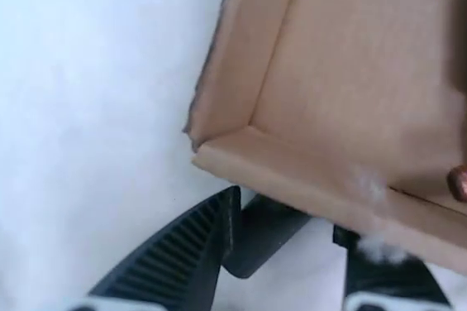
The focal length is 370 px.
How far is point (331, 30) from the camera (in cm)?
12.1
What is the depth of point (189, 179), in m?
0.14
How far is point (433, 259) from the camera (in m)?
0.09
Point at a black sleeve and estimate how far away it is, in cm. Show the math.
Location: (267, 232)
Edges: (240, 215), (276, 251)
Size in the image = sqrt((276 - 240)**2 + (251 - 215)**2) = 51 px
Actual size ~ 1.7 cm
Depth = focal length * actual size / size in the image = 370 * 1.7 / 51 = 12.3 cm
